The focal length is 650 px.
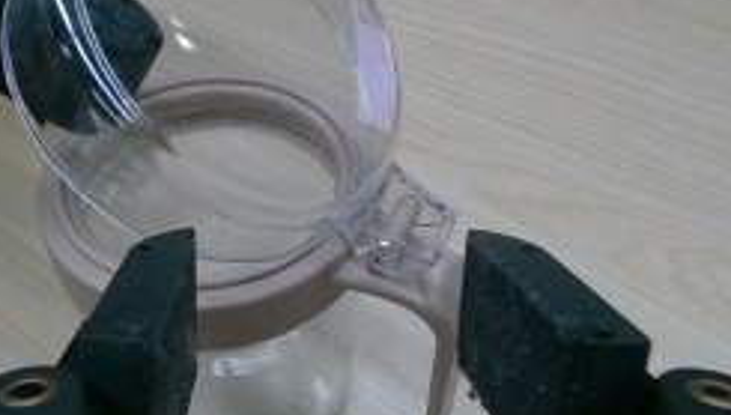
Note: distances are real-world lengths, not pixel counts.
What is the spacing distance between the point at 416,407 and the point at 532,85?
192mm

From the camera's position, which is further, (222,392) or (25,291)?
(25,291)

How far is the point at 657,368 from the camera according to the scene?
232 mm

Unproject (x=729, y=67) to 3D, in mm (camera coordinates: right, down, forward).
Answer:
(184, -71, 364)

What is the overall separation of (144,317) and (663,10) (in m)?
0.403

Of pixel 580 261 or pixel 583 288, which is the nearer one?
pixel 583 288

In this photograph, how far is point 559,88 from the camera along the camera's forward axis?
34.2 centimetres

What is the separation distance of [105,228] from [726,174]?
0.269 metres

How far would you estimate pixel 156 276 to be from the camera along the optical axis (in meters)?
0.079

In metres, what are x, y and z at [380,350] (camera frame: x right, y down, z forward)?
(0.005, 0.050, 0.227)

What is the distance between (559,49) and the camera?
0.366 metres

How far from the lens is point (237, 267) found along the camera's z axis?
0.435 feet

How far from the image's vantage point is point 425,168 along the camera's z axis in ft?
0.960

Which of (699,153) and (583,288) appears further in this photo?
(699,153)

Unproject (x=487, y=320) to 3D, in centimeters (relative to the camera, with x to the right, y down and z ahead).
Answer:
(1.7, 1.6, 9.6)

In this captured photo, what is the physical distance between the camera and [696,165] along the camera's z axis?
0.307 metres

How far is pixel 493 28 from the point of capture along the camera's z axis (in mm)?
377

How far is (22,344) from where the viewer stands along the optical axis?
0.703 feet

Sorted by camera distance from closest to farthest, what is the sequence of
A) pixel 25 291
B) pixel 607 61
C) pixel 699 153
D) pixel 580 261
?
pixel 25 291, pixel 580 261, pixel 699 153, pixel 607 61

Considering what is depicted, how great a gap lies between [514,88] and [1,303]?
0.841ft

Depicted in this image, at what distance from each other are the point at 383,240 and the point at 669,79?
0.275 metres

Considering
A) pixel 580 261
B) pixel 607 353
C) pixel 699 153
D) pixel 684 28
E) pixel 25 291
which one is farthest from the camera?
pixel 684 28

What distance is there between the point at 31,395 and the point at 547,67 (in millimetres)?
331
